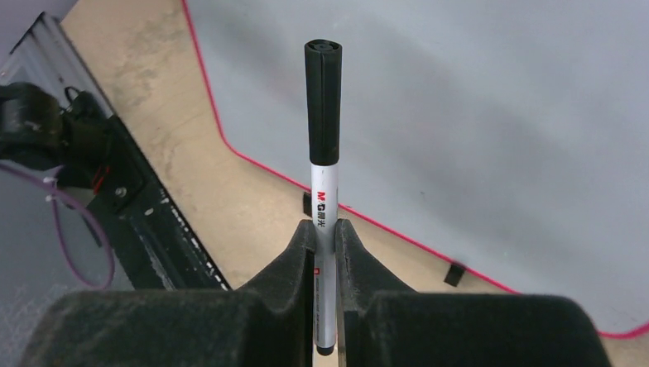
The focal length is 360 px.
How far off is point column 177, row 316 from point column 623, row 75, in millimeters? No need to be exact.
=> 205 millimetres.
Distance, point column 310, row 67 to point column 552, row 240, in millimeters? No need to be exact.
=> 220 millimetres.
Please report the distance between the lens and point column 177, row 316. [millimeters] No need to be exact.
=> 32 millimetres.
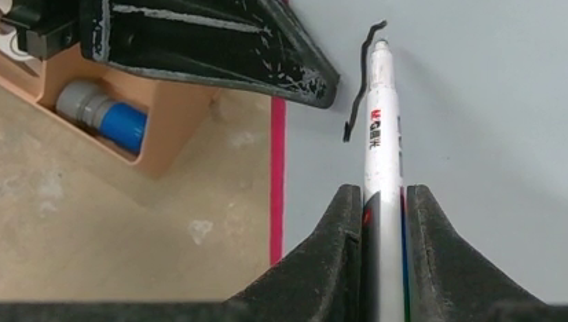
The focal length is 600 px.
How far off is point column 475, row 271 from point column 173, row 194, in millimeters? No need to be exact.
=> 367 millimetres.
Distance, point column 337, row 286 to point column 263, row 35, in millimeters? No need to be exact.
=> 138 millimetres.
Please report the distance between the lens and point column 475, row 271. [millimeters] No need to be exact.
=> 87 millimetres.
